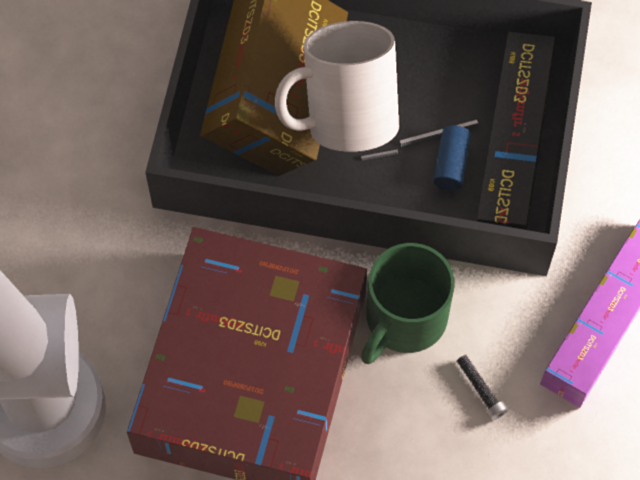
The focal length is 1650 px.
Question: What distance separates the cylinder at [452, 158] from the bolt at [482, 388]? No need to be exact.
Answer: 23 cm

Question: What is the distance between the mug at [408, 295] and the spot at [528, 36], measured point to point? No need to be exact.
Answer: 29 cm

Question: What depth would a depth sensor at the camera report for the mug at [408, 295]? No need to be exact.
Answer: 154 cm

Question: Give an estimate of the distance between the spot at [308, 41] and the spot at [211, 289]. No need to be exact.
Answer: 24 cm

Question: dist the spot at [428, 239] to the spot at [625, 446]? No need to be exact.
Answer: 26 cm

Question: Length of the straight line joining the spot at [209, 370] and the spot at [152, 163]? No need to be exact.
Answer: 21 cm

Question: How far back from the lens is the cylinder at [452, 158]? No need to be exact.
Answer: 156 cm

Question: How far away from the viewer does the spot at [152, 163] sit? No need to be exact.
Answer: 151 cm

